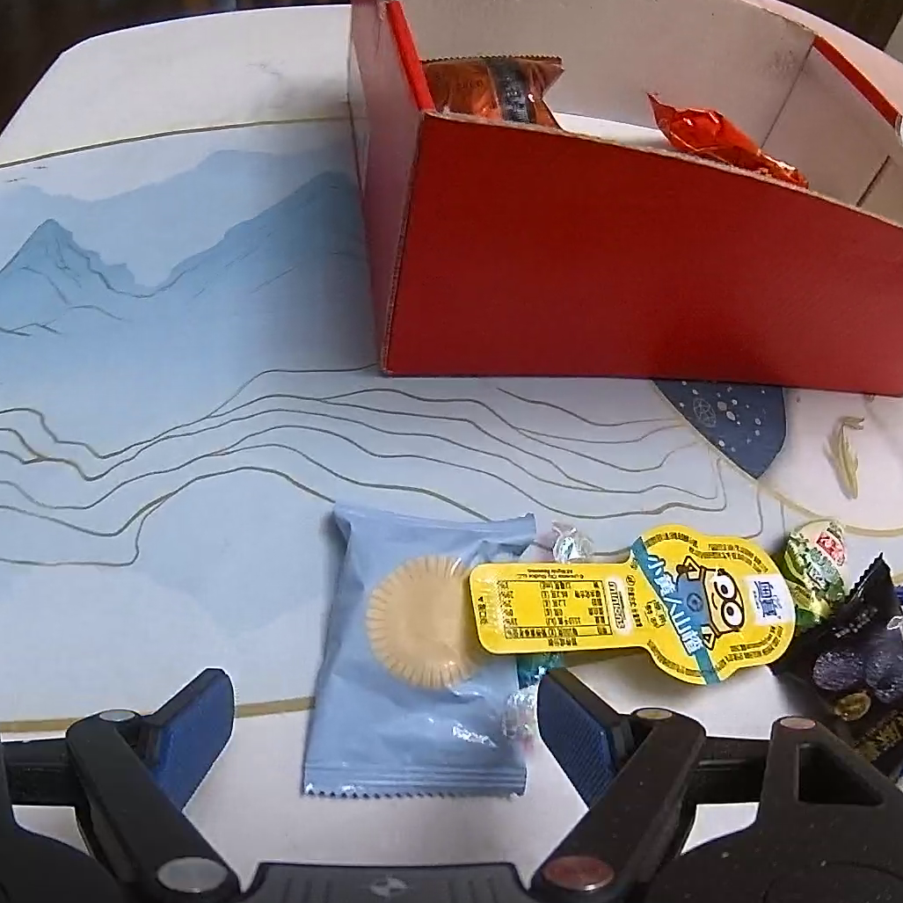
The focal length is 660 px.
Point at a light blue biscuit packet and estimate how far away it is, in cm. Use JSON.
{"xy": [412, 712], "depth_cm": 17.6}
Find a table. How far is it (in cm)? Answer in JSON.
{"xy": [86, 377], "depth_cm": 22.4}
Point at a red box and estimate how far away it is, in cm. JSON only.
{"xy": [657, 271], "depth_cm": 18.5}
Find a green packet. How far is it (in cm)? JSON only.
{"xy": [816, 571], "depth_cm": 20.0}
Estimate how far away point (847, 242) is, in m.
0.163
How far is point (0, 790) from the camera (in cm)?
7.2
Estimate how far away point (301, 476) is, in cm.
21.5
